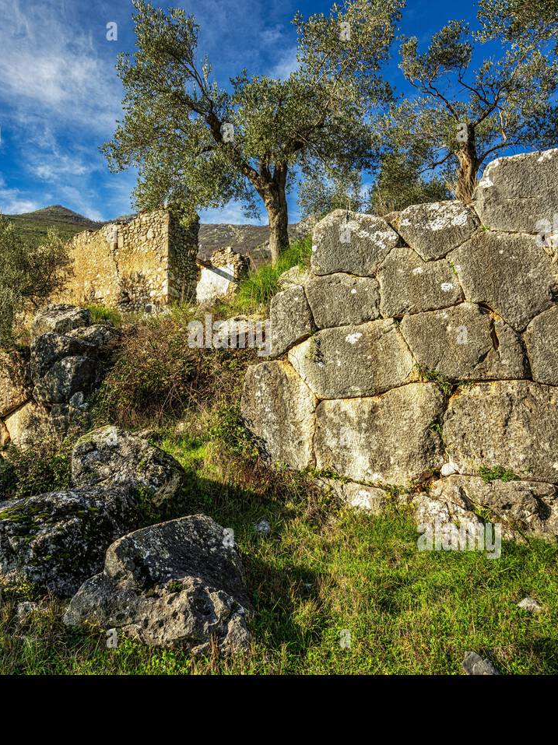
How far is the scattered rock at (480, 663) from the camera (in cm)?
378.9
